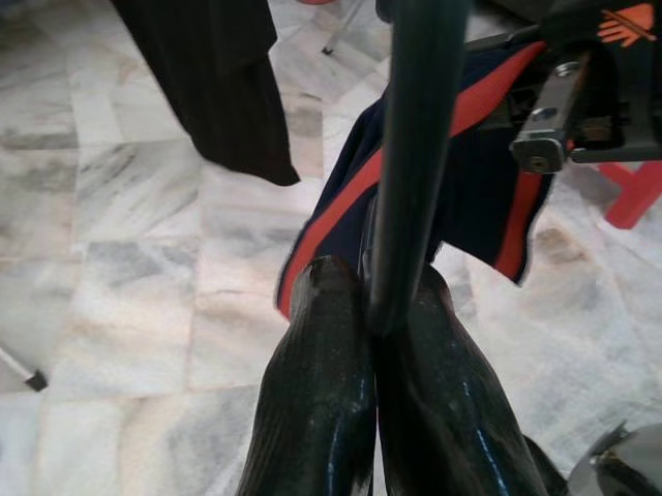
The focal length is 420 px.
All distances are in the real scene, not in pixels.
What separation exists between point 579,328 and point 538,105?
0.858m

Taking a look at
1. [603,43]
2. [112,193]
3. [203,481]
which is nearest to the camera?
[603,43]

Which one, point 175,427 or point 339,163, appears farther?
point 175,427

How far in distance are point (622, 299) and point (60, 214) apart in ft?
4.128

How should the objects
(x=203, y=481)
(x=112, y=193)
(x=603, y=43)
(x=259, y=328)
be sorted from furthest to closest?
(x=112, y=193) > (x=259, y=328) > (x=203, y=481) > (x=603, y=43)

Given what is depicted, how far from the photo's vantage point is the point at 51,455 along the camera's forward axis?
2.352 ft

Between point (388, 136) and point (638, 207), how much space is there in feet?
3.494

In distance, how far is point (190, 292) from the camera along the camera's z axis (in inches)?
34.10

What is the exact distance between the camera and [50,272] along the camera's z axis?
889mm

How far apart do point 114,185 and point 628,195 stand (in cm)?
118.0

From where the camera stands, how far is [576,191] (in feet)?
3.311

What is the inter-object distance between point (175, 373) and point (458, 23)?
2.775 ft

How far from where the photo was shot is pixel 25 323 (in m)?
0.834

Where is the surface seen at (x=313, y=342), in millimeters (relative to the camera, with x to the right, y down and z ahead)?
(-3, 14, 62)

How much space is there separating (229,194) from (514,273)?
869mm

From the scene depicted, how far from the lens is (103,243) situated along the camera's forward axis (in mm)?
923

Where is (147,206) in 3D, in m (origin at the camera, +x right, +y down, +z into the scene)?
(-0.446, -0.098, 0.973)

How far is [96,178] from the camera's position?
1014 mm

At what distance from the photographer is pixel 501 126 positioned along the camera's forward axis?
15.5cm

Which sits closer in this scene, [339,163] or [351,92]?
[339,163]

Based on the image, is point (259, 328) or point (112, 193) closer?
point (259, 328)

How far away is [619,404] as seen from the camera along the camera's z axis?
766 millimetres

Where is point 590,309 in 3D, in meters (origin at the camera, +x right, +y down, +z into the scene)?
(0.522, 0.128, 0.860)
